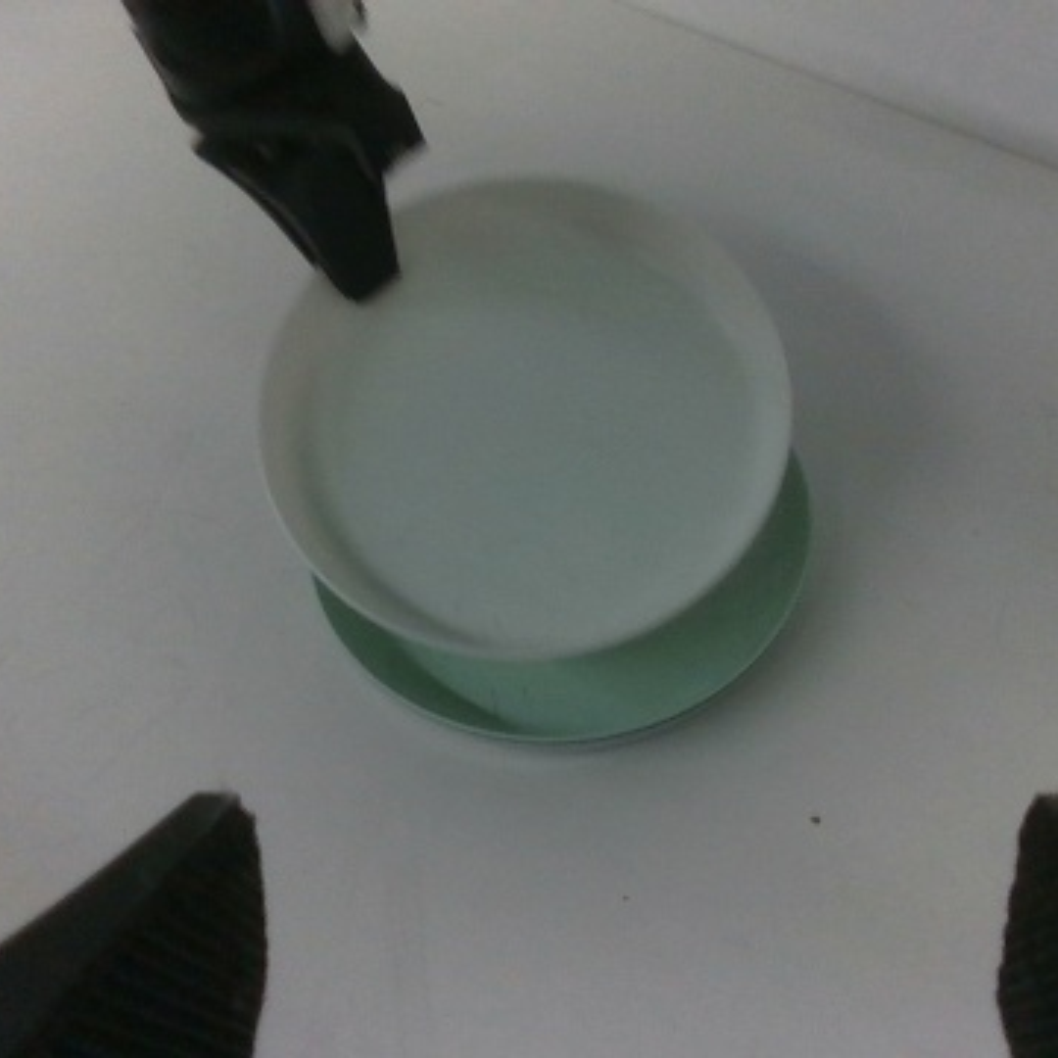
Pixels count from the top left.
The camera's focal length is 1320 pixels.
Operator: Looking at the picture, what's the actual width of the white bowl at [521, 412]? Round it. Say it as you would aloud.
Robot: Nineteen centimetres.
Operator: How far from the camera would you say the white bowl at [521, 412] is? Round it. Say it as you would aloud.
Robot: Forty-eight centimetres.
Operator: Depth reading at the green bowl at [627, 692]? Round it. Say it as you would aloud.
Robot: Forty-six centimetres.
